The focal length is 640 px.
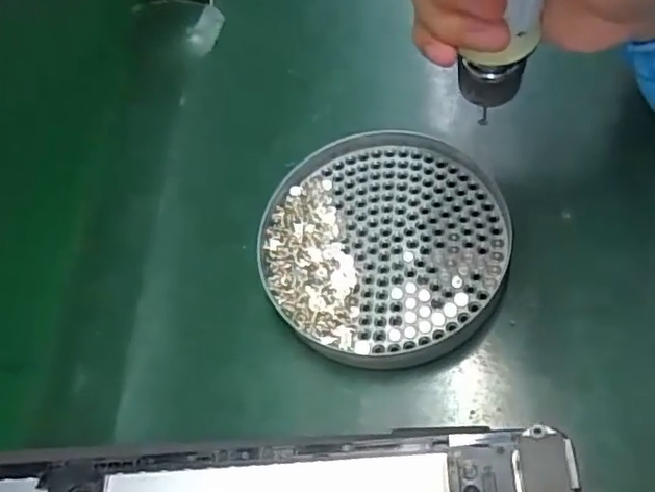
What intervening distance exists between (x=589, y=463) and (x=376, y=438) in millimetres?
87

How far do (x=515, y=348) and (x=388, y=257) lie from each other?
70 millimetres

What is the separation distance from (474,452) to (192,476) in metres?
0.107

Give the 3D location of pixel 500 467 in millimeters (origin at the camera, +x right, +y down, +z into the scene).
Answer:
(63, 80, 227)

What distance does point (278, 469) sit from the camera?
24.5cm

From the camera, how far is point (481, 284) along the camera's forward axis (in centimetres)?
27.9

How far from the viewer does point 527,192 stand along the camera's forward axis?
0.312 m

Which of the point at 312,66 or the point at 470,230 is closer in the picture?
the point at 470,230

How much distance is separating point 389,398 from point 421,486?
5.0cm

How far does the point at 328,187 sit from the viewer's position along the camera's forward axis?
0.320 meters

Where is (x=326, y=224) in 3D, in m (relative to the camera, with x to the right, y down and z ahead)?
(0.000, -0.010, 0.308)

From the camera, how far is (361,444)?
246 mm

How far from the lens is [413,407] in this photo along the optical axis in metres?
0.271

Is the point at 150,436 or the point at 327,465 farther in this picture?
the point at 150,436

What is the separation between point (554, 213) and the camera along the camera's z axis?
11.93 inches

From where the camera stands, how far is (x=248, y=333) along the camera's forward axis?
306mm

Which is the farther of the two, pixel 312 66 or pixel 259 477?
pixel 312 66

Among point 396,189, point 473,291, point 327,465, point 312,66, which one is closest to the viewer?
point 327,465

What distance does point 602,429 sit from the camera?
25.4cm

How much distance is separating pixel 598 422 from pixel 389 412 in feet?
0.283

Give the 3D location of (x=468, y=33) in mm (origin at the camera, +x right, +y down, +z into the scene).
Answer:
(48, -72, 214)

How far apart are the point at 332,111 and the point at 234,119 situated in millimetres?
55

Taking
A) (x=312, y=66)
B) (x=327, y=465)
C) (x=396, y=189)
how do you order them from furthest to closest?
1. (x=312, y=66)
2. (x=396, y=189)
3. (x=327, y=465)
